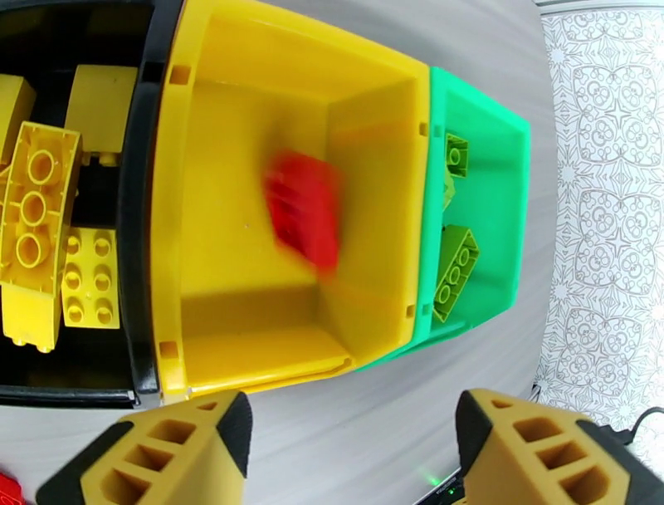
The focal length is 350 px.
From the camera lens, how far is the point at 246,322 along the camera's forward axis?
19.8 centimetres

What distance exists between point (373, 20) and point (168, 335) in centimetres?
24.7

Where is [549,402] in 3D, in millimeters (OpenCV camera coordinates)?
(438, 335, 585)

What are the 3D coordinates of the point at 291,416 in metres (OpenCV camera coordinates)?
(-0.038, 0.126, 0.233)

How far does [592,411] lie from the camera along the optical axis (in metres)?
0.499

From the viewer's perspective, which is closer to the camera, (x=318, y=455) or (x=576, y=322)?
(x=318, y=455)

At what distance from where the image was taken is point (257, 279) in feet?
0.652

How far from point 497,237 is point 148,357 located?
23.8 cm

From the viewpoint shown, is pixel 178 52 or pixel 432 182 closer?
pixel 178 52

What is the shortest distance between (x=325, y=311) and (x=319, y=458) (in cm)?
14.7

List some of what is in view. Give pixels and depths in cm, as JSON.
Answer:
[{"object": "red brick", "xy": [304, 208], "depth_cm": 17.8}, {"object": "black bin", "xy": [142, 248], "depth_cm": 9.3}, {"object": "yellow bin", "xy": [250, 353], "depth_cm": 17.8}, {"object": "green bin", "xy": [497, 166], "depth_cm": 24.2}]

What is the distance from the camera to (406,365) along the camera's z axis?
30.1cm

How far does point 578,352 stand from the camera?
0.523 meters

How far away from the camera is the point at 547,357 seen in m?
0.581

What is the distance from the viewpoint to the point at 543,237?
458mm

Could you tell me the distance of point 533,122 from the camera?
39.7 cm

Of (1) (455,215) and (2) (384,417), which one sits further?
(2) (384,417)

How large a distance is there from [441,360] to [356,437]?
119 millimetres
